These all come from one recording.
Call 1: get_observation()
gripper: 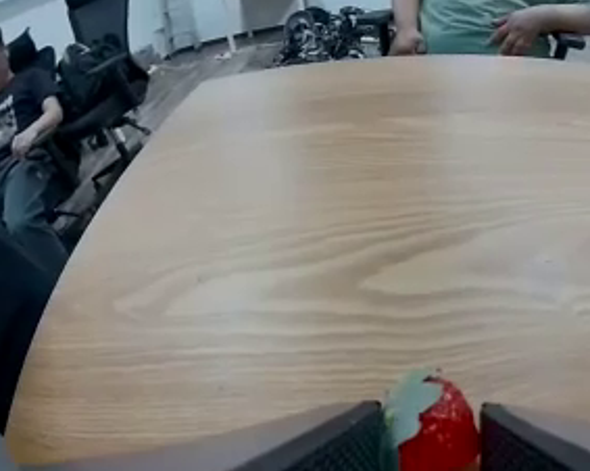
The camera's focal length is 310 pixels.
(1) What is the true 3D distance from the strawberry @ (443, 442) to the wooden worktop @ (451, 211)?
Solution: roughly 12.7 cm
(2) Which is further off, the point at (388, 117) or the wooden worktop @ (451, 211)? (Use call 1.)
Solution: the point at (388, 117)
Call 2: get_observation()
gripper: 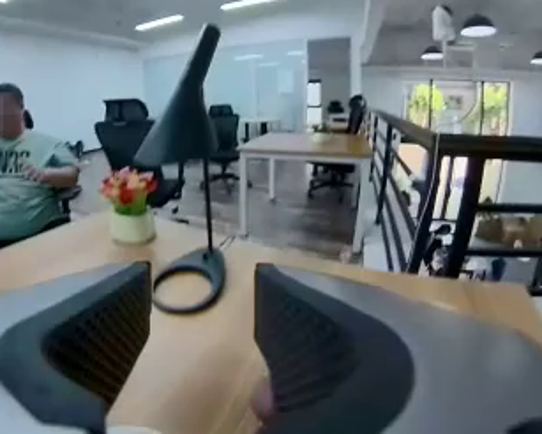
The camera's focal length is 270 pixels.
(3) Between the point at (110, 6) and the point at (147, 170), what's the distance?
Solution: roughly 542.7 cm
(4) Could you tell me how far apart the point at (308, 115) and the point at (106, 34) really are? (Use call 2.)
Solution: roughly 479.3 cm
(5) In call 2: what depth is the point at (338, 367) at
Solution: roughly 6.8 cm
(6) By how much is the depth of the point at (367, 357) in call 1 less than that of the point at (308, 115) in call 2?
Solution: 494.0 cm
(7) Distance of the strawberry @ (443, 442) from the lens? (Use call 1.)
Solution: roughly 8.5 cm
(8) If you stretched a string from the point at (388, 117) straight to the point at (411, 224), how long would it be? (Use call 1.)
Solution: roughly 13.6 cm
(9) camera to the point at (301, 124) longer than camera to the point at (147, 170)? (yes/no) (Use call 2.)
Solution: yes
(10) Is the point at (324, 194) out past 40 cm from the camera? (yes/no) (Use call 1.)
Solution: no
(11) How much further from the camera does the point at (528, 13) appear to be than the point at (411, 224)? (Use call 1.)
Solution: roughly 40.2 cm
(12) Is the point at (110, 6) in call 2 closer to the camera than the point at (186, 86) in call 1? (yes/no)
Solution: no
